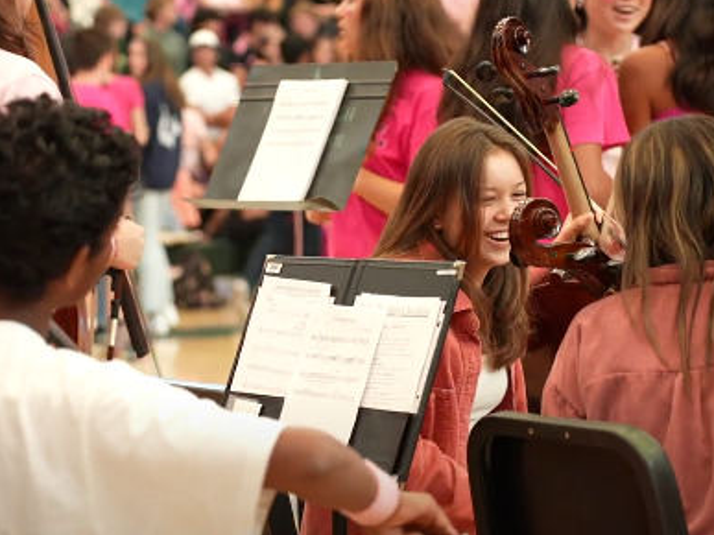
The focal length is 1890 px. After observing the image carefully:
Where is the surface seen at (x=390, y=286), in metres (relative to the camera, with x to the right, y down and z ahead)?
(0.05, 0.03, 2.81)

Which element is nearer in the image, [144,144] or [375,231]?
[375,231]

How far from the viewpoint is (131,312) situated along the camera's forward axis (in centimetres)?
377

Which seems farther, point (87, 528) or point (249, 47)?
point (249, 47)

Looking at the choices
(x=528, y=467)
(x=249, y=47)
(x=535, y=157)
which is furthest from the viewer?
(x=249, y=47)

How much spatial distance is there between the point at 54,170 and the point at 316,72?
2.26m

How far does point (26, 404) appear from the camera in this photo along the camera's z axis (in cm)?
198

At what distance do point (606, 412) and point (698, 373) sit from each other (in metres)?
0.16

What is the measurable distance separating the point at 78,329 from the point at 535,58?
57.7 inches

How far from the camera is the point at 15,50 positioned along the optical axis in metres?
3.32

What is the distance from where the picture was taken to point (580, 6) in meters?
4.58

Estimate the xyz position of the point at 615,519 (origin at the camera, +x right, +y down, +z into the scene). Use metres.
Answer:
(0.34, 0.33, 2.47)

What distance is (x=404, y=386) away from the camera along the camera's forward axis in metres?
2.70

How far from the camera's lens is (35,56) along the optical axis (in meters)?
3.55

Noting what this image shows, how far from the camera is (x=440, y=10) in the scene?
467 cm

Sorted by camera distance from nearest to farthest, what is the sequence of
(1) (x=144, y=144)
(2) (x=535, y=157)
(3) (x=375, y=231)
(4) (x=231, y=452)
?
(4) (x=231, y=452) → (2) (x=535, y=157) → (3) (x=375, y=231) → (1) (x=144, y=144)

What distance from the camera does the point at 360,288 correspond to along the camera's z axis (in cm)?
284

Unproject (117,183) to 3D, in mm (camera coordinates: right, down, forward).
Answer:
(-270, -94, 2122)

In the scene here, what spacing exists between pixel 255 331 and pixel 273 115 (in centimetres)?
149

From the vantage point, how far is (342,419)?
2.74m

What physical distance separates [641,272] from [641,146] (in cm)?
21

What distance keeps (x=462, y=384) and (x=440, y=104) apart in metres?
1.30

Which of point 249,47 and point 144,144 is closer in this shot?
point 144,144
